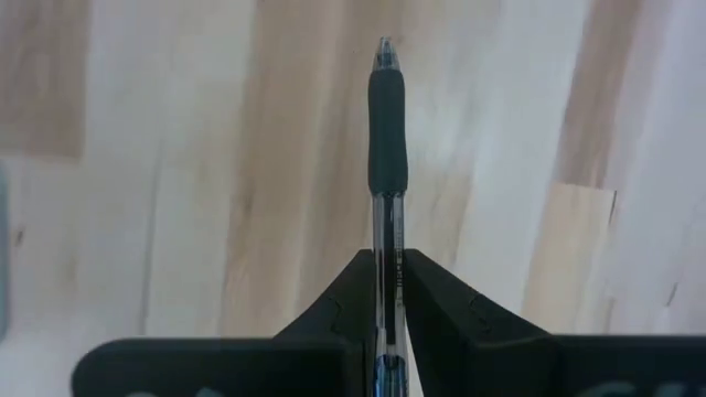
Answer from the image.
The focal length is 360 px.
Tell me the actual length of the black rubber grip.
approx. 0.034 metres
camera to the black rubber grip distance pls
approx. 0.098 metres
